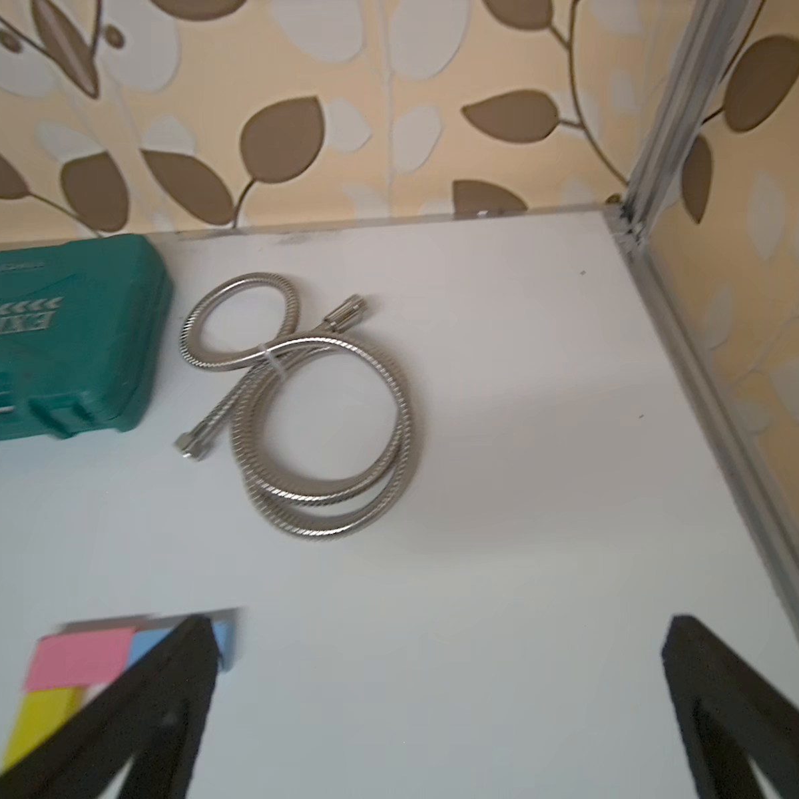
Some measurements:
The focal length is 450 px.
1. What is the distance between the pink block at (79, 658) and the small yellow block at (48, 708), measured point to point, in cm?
3.1 centimetres
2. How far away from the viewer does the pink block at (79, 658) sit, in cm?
29.5 centimetres
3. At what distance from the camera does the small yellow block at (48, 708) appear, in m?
0.288 metres
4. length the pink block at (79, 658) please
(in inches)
2.4 inches
